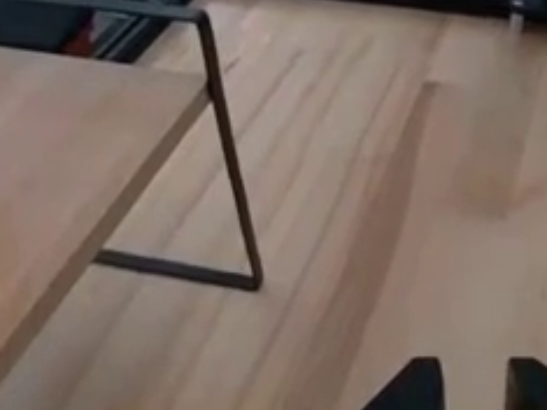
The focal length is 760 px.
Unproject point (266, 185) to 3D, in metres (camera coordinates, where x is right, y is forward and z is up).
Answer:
(-0.003, 0.544, 0.013)

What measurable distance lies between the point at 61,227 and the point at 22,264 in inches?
0.85

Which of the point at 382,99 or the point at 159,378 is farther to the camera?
the point at 382,99

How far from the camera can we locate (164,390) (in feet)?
1.392

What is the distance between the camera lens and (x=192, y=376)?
0.428m

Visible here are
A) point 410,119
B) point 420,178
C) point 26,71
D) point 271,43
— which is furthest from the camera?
point 271,43

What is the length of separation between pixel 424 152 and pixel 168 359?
240 mm

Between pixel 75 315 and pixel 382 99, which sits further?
pixel 382 99

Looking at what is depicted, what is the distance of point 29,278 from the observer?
28.9cm

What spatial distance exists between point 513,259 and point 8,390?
0.303m

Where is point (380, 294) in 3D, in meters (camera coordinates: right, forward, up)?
(0.066, 0.454, -0.054)

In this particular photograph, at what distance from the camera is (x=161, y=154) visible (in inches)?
13.59

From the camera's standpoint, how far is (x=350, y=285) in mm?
463

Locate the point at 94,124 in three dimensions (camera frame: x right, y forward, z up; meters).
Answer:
(-0.077, 0.357, 0.035)

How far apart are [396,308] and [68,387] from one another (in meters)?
0.189

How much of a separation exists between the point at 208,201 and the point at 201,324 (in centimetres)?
11.0

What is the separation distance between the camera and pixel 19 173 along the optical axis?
0.336 meters

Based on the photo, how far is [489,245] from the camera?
473mm

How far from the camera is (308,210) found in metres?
0.520

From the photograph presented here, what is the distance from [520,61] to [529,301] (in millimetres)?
276

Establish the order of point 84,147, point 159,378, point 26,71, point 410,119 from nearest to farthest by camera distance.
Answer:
point 84,147, point 26,71, point 159,378, point 410,119

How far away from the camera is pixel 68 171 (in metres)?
0.334

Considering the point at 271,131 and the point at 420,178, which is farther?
the point at 271,131
